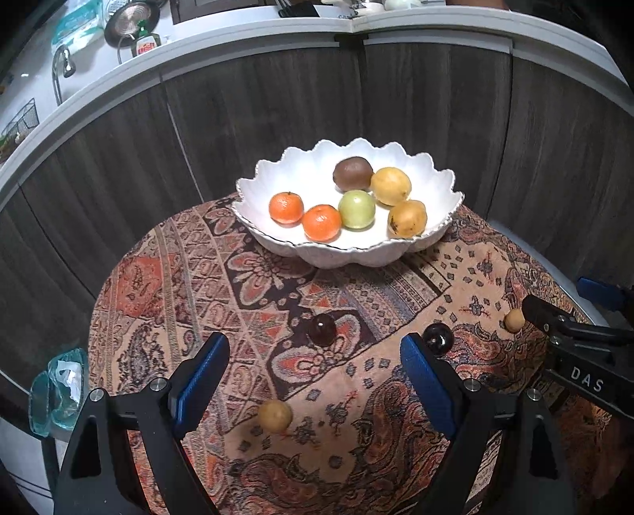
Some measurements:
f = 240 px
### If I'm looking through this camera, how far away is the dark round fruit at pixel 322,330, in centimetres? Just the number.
19.8

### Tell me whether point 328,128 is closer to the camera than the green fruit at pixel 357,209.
no

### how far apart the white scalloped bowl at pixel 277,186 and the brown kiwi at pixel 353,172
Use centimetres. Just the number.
11.3

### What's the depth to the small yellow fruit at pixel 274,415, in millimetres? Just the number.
150

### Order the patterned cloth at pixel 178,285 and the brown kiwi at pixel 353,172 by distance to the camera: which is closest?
patterned cloth

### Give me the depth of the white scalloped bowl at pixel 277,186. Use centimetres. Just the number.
34.9

